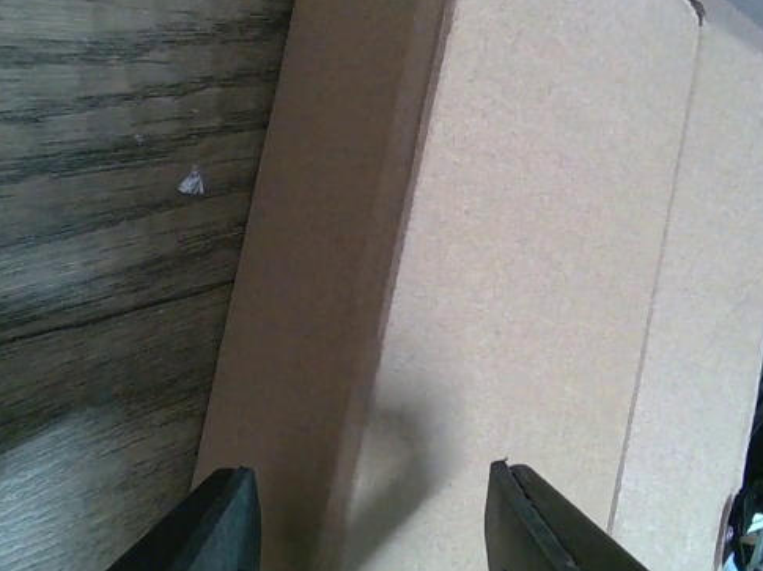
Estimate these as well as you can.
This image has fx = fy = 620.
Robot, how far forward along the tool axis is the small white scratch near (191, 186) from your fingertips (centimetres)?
The remaining forward travel before the fingers are even with the small white scratch near (191, 186) is 4.8 centimeters.

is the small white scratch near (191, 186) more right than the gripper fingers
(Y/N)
N

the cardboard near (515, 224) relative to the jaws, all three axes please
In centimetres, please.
To land the fingertips on the cardboard, translate the gripper 2.5 centimeters right, 3.5 centimeters up and 3.0 centimeters forward.

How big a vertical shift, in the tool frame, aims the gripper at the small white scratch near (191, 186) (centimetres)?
In the wrist camera image, the vertical offset of the small white scratch near (191, 186) from the gripper's pointing line is 3.6 centimeters up.

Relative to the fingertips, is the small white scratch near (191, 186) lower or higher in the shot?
In the shot, the small white scratch near (191, 186) appears higher than the fingertips.

